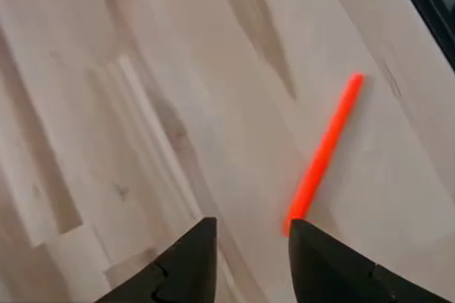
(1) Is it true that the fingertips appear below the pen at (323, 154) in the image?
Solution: yes
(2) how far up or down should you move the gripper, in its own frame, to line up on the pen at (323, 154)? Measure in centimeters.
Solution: down: 2.1
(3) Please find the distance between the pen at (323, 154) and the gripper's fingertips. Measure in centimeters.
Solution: 17.0
